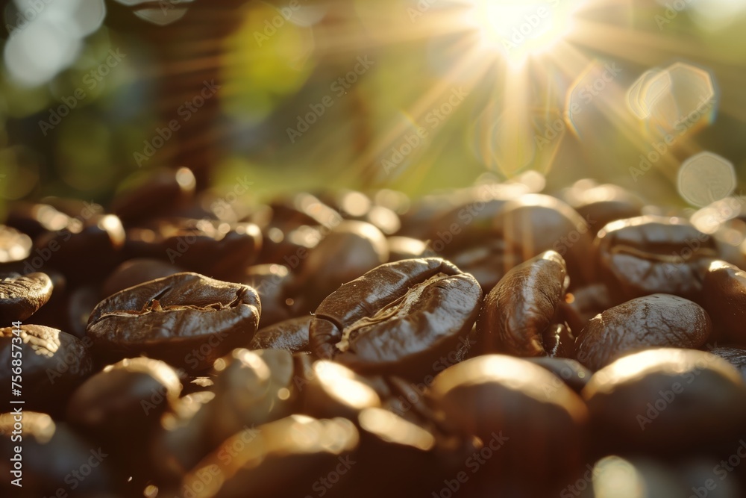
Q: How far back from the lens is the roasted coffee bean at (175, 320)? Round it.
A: roughly 0.04 m
